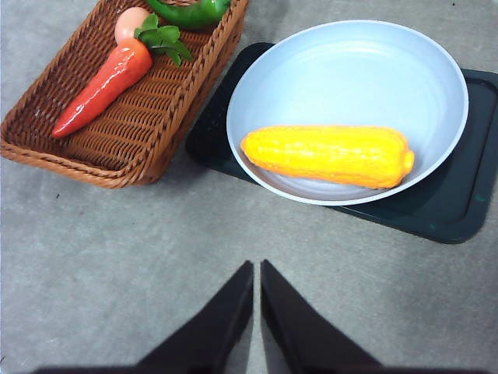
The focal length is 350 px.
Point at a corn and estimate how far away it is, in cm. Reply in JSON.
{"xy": [327, 156], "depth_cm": 26.4}
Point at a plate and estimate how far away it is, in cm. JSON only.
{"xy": [350, 54], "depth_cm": 34.7}
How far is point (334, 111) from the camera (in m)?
0.328
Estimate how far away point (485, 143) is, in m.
0.278
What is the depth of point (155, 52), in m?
0.407
